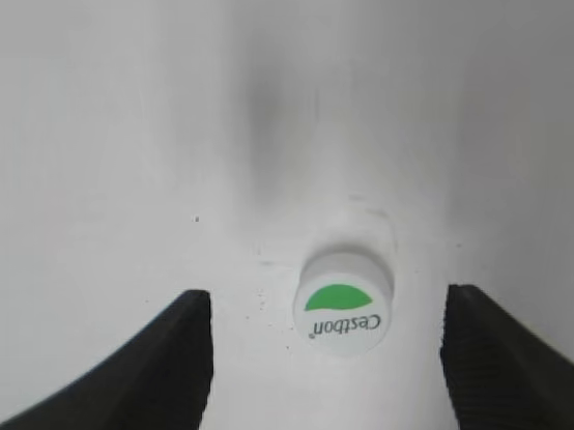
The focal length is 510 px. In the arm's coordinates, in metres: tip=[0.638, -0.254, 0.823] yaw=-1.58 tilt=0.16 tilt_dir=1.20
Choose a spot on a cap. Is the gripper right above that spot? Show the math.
Cap: at (342, 310)
Spot straight below the gripper: (344, 261)
Gap right in the picture ≈ 0.000 m
Gap up in the picture ≈ -0.015 m
Picture right, in the arm's axes = (cos(yaw), sin(yaw)) = (cos(-1.58), sin(-1.58)) = (-0.009, -1.000)
Picture up, in the arm's axes = (-sin(yaw), cos(yaw)) = (1.000, -0.009)
Move = gap right × picture right + gap up × picture up = 0.000 × (-0.009, -1.000) + (-0.015) × (1.000, -0.009) = (-0.015, 0.000) m
Target = tip + move = (0.638, -0.254) + (-0.015, 0.000) = (0.623, -0.254) m
Distance to move = √((-0.015)² + 0.000²) = 0.015 m
Lined up (within 0.02 m)? 0.015 < 0.02, so yes
